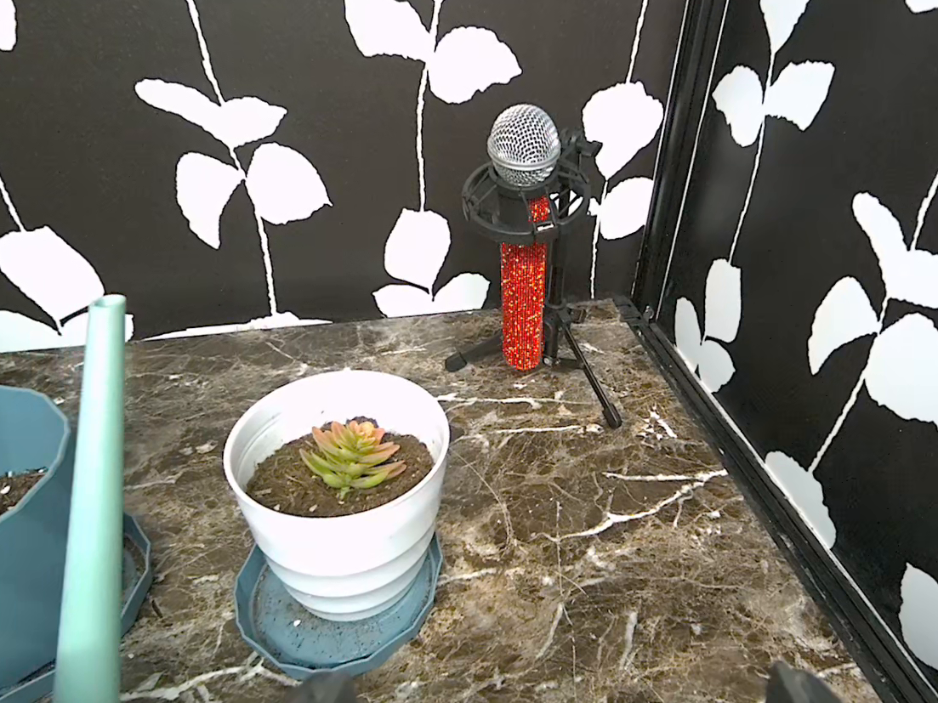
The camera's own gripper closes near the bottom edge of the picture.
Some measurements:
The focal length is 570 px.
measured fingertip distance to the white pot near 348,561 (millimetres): 267
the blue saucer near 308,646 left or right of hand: left
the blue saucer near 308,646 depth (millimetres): 372
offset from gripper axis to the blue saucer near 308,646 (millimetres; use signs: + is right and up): [-161, -231]
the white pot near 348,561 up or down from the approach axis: down
